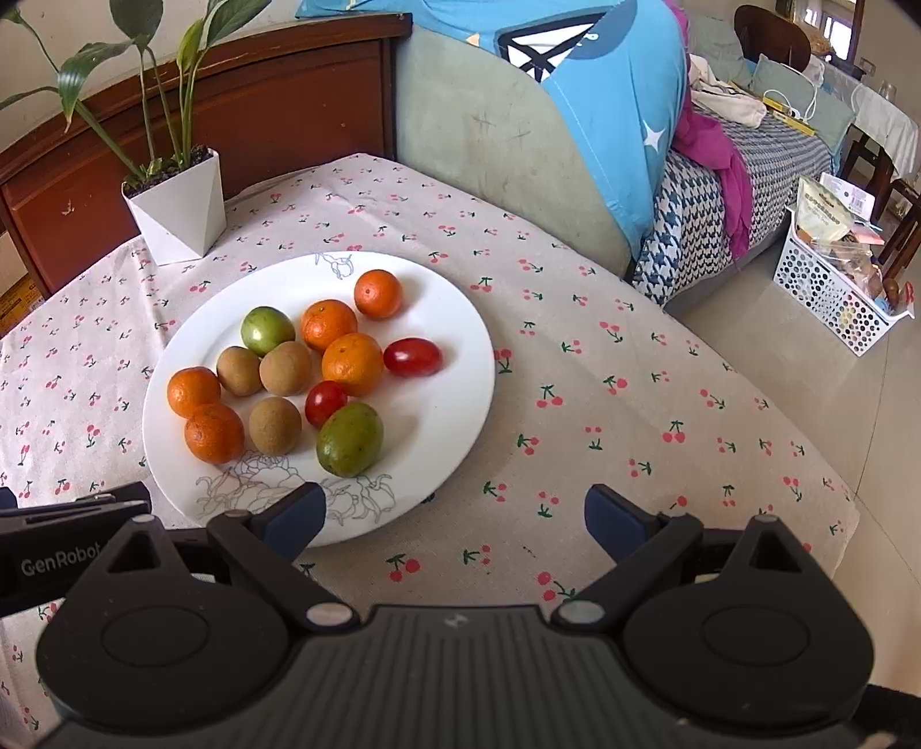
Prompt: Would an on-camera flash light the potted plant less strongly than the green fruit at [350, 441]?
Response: yes

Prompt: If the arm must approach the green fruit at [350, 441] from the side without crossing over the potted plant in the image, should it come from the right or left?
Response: right

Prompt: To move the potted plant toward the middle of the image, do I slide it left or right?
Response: right

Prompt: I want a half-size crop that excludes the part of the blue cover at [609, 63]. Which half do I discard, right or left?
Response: right

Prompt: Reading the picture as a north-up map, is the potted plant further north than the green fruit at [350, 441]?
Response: yes

